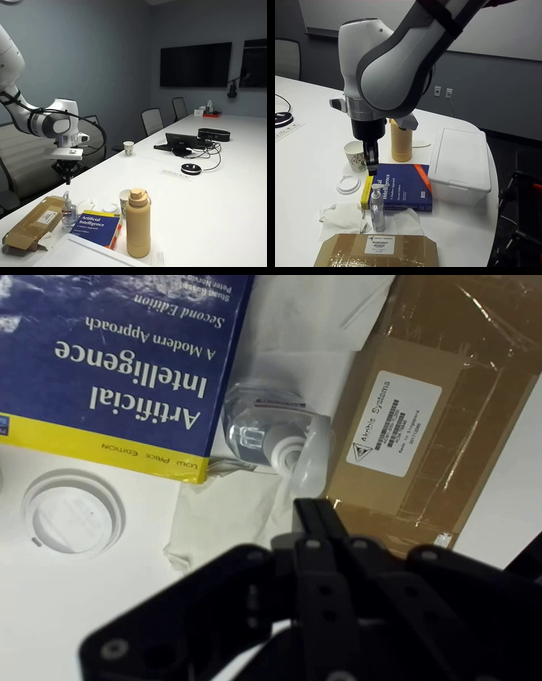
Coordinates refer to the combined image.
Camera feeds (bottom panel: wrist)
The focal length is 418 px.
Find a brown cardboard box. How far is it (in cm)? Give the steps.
Position in the image: (430, 440)
Edge pixels: (361, 351), (512, 428)
Apparent span = √((512 - 361)² + (428 - 351)²) = 169 px
Physical span ≈ 13.5 cm
Distance from the camera = focal length · physical span / apparent span = 418 · 13.5 / 169 = 33.4 cm
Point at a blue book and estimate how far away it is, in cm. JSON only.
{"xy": [95, 371], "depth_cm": 30.4}
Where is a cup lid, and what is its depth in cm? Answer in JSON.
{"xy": [73, 513], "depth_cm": 37.6}
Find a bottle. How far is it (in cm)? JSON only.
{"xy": [246, 431], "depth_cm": 27.8}
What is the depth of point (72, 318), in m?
0.290
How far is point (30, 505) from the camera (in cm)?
36.9
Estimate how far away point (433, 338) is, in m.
0.310
